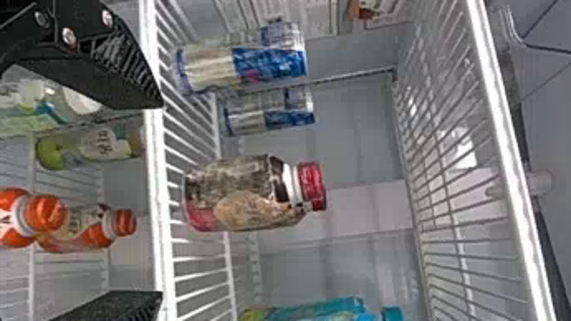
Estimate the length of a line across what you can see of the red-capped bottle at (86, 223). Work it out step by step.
Physical size ≈ 6.3 cm
Edge pixels: (84, 205), (89, 250)
Size in pixels = sqrt((89 - 84)^2 + (250 - 205)^2) = 45 px
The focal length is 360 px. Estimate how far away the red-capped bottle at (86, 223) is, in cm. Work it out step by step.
Depth = focal length * physical size / size in pixels = 360 * 6.3 / 45 = 50.4 cm
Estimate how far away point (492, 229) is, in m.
0.599
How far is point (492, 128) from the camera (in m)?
0.278
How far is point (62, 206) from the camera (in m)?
0.384
